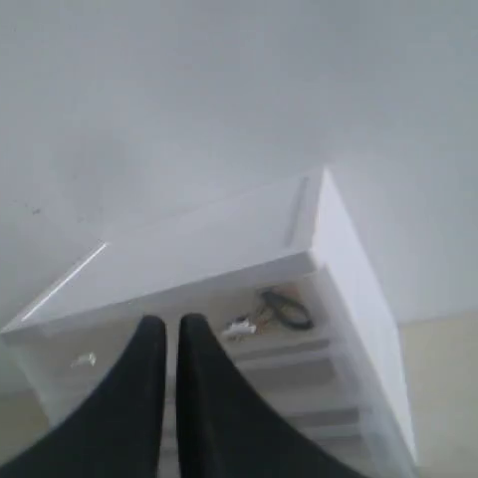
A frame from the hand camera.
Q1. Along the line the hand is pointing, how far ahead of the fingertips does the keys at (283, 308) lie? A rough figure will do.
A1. 265 mm

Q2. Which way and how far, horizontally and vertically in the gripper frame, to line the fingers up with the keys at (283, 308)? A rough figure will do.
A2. 96 mm to the right; 147 mm down

